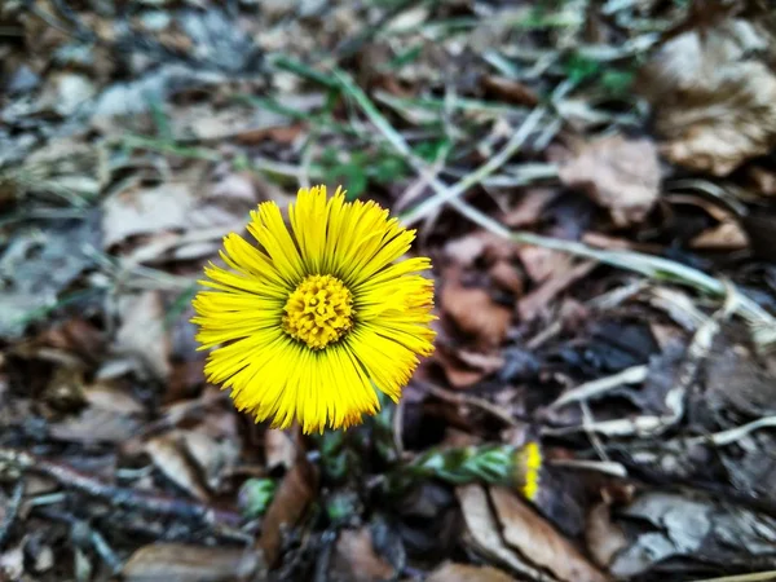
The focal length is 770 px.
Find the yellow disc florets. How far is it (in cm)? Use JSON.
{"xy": [318, 311], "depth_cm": 10.4}
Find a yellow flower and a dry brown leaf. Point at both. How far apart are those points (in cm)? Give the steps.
Yellow flower: at (316, 313), depth ≈ 10.4 cm
Dry brown leaf: at (287, 507), depth ≈ 11.6 cm
Offset in the image plane ≈ 3.0 cm
Depth offset = 11.6 − 10.4 = 1.2 cm
Straight-line distance = √(offset in the image plane² + depth offset²) = √(3.0² + 1.2²) = 3.2 cm
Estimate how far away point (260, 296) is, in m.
0.104
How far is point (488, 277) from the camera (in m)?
0.152
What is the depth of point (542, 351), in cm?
14.0
